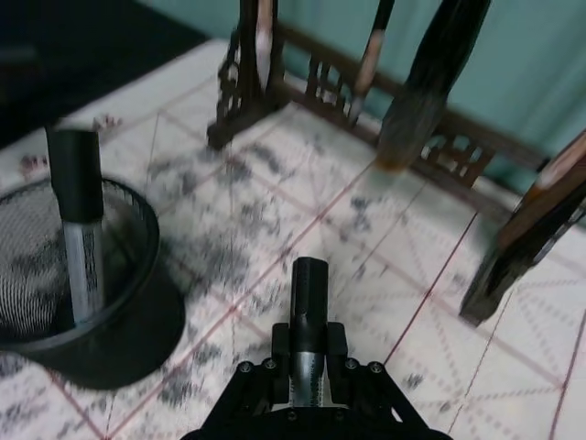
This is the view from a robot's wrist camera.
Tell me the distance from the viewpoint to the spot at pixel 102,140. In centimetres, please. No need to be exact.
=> 32
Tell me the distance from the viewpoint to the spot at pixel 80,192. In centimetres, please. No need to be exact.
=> 17
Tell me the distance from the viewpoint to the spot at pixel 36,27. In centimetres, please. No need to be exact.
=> 42
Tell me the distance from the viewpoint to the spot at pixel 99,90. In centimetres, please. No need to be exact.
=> 36
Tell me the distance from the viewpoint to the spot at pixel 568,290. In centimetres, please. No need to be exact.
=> 27
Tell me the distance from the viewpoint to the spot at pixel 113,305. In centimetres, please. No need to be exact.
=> 14
